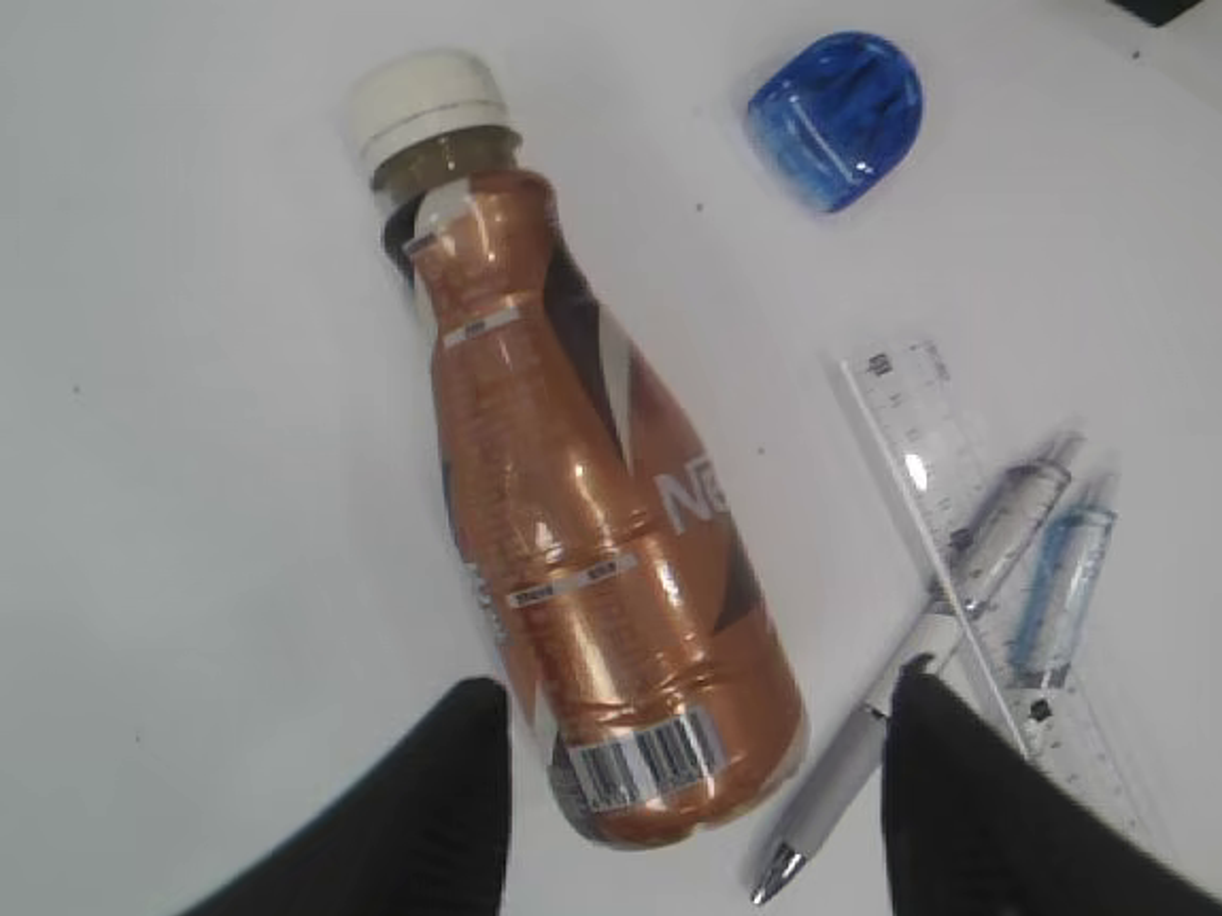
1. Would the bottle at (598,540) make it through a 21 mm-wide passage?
No.
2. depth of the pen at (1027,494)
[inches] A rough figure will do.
11
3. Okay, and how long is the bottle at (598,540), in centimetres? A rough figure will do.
16
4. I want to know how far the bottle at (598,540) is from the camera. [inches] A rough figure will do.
8
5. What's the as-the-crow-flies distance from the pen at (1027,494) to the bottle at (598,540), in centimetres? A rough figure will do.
13
